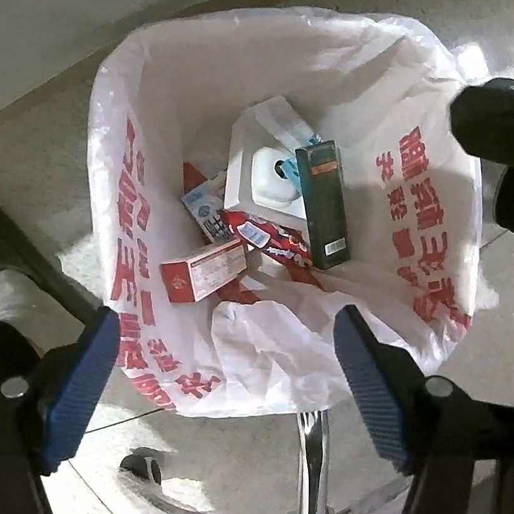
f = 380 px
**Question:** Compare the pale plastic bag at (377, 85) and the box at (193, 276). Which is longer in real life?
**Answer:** The pale plastic bag.

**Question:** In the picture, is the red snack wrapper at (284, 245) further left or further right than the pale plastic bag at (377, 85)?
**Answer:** Left.

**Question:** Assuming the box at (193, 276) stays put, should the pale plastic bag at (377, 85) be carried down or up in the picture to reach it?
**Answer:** Down.

